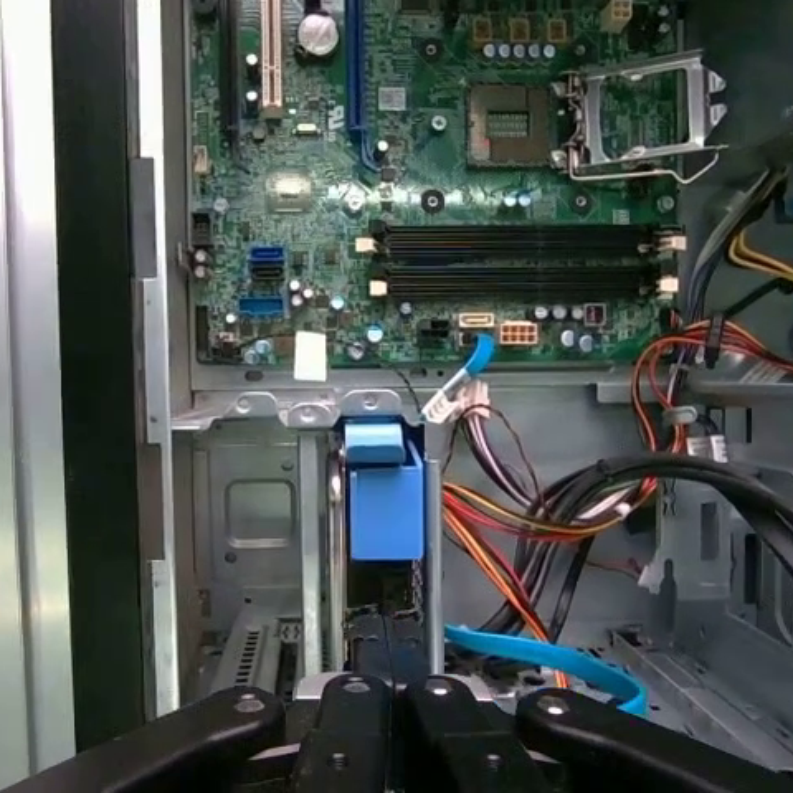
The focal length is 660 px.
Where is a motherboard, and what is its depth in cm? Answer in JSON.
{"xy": [389, 205], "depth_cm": 32.2}
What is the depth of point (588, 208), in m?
0.327
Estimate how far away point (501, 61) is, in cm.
32.2
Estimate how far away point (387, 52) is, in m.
0.321
